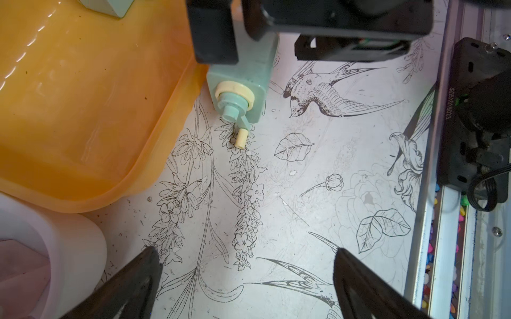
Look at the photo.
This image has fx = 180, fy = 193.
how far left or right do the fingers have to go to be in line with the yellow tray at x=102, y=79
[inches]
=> left by 6.8
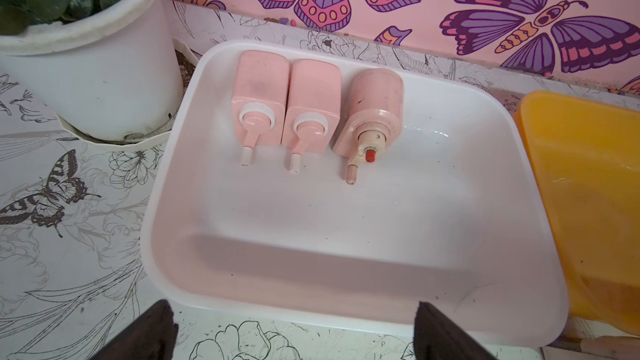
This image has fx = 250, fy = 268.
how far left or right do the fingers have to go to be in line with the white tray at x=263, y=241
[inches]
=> left by 1.3
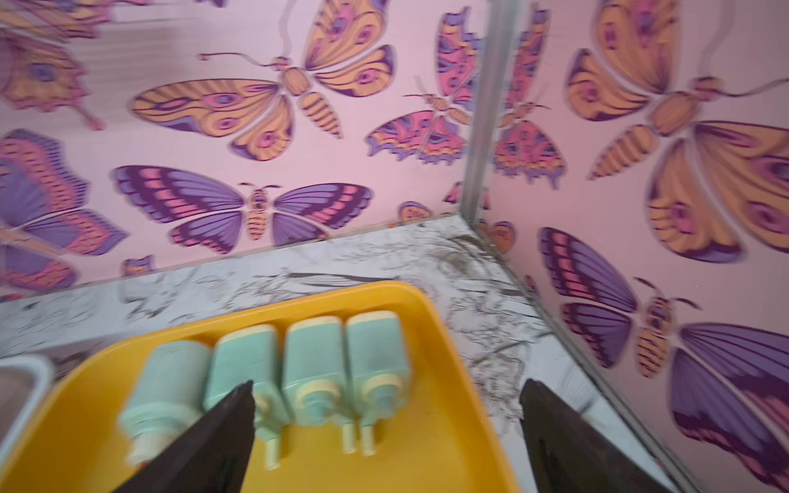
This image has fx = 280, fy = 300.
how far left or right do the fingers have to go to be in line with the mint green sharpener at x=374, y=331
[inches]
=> left by 0.6
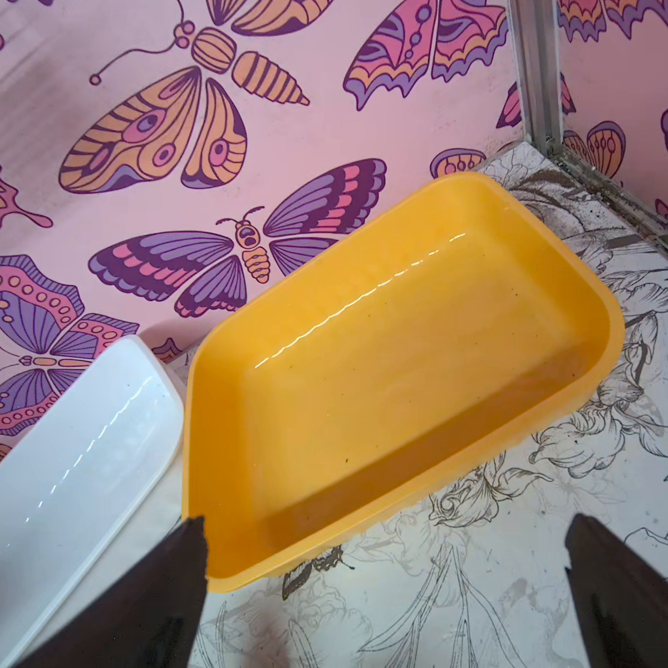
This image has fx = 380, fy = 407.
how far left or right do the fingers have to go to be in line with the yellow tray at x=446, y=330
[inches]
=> right by 2.2
